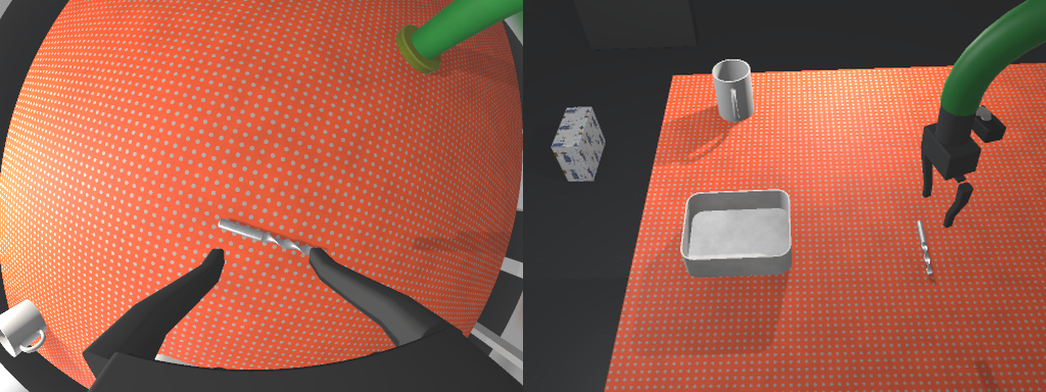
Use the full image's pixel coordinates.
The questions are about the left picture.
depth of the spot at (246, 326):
10.4 inches
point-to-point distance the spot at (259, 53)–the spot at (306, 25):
3.5 inches
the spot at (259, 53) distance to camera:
9.4 inches
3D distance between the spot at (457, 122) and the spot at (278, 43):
12.9 inches
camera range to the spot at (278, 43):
9.4 inches
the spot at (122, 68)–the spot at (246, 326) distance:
15.7 inches
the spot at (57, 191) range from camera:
9.2 inches
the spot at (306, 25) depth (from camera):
9.4 inches
